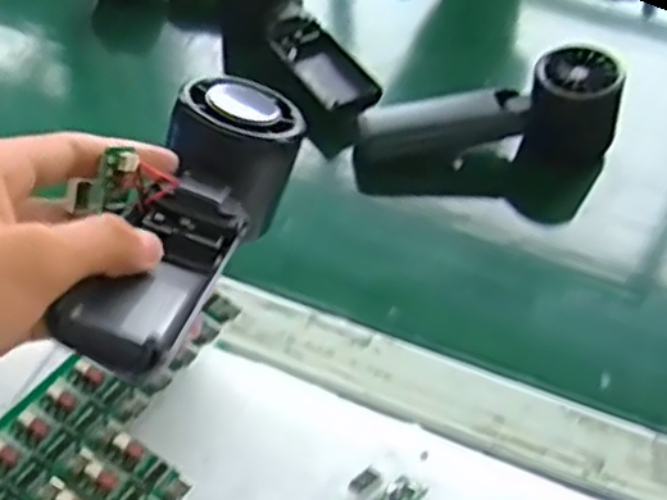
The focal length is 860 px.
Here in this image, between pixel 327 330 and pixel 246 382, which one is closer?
pixel 246 382

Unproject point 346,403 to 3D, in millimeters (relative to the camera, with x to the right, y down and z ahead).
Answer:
(6, 69, 388)

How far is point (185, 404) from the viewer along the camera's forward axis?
1.229 ft

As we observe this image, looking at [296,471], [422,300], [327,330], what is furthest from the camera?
[422,300]

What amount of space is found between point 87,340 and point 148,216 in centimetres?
7.5

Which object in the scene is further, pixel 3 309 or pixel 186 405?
pixel 186 405

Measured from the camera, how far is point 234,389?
38.3 cm

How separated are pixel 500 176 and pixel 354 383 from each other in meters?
0.200

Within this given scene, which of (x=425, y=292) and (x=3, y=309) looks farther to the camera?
(x=425, y=292)

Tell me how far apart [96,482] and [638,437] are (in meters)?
0.254

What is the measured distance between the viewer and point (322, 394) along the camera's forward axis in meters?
0.389

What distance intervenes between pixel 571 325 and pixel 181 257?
0.794ft

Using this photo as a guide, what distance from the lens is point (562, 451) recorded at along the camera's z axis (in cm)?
41.5

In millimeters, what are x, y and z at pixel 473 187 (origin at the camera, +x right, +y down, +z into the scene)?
(92, -41, 564)

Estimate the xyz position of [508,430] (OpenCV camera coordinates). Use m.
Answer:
(0.085, 0.088, 0.421)

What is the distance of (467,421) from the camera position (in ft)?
1.390

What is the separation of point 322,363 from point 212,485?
104mm

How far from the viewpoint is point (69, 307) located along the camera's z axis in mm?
270

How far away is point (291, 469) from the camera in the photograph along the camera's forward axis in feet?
1.200

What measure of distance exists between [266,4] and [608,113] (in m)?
0.251

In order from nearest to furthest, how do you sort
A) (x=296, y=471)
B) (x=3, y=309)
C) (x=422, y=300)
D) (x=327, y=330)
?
(x=3, y=309) → (x=296, y=471) → (x=327, y=330) → (x=422, y=300)

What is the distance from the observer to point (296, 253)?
0.521 metres

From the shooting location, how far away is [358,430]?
1.248 ft
